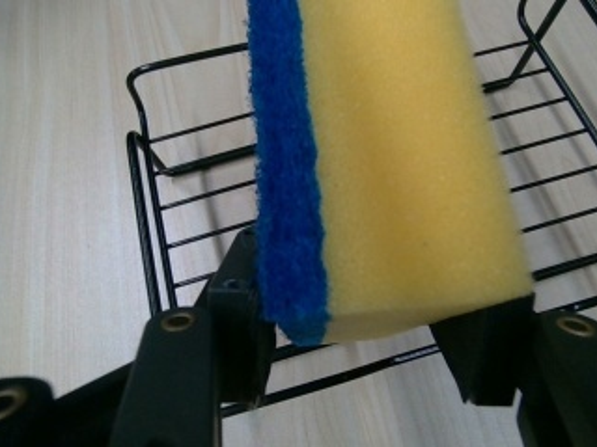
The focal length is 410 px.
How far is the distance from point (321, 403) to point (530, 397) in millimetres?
125

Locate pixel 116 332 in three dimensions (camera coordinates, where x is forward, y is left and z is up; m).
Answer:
(0.195, 0.086, -0.052)

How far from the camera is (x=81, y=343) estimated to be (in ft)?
0.639

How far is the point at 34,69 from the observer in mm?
259

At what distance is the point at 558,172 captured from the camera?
0.206 meters

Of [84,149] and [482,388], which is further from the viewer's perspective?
[84,149]

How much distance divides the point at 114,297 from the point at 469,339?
0.177m

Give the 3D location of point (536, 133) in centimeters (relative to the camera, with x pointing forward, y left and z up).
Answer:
(21.4, -12.9, 4.9)

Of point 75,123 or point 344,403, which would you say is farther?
point 75,123

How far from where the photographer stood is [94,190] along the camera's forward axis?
0.223 meters

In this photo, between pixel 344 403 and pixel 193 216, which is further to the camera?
pixel 193 216

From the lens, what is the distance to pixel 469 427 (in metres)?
0.168

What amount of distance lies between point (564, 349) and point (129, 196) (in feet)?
0.687

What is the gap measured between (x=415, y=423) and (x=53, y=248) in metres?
0.196

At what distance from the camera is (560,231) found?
7.66 inches

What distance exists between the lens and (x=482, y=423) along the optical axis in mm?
169

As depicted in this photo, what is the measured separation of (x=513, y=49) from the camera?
0.771 ft

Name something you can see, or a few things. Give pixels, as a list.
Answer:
- yellow-and-blue sponge (383, 168)
